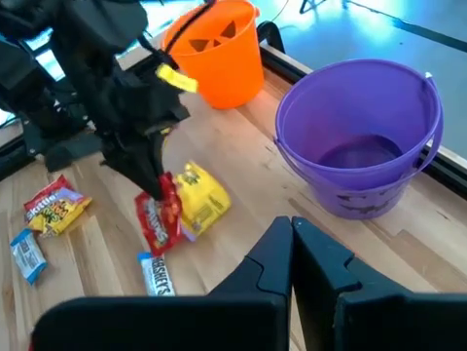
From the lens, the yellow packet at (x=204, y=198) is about 392mm away.
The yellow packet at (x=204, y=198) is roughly 74mm across.
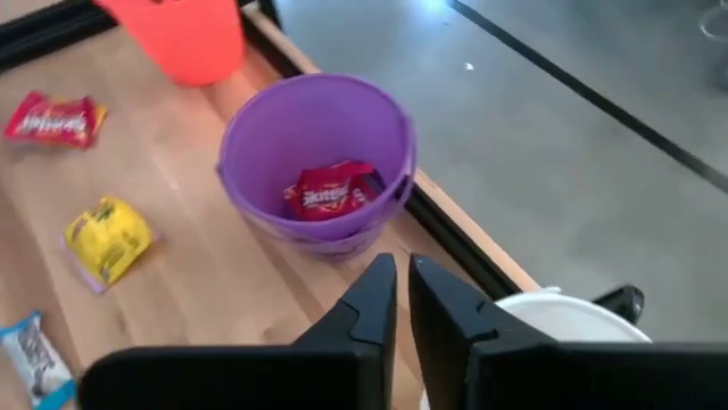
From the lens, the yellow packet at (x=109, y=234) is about 354mm away.
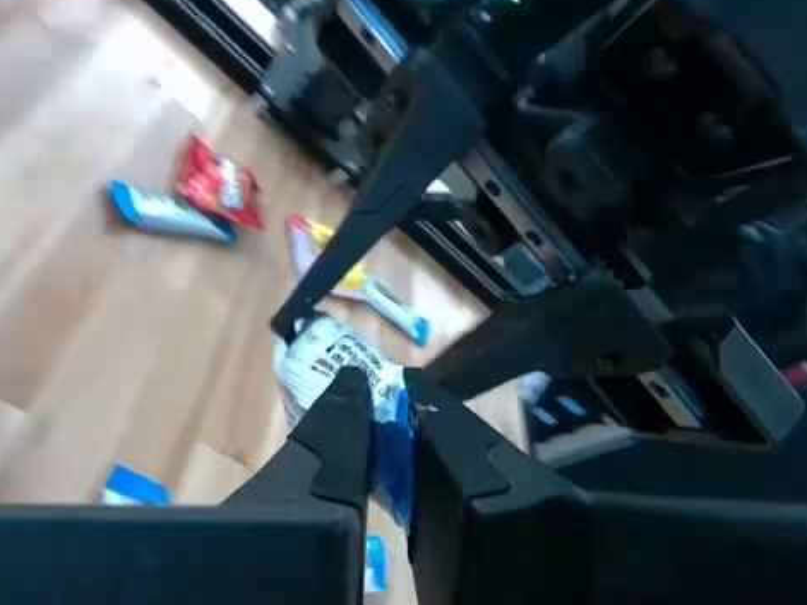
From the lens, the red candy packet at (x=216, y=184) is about 408mm away.
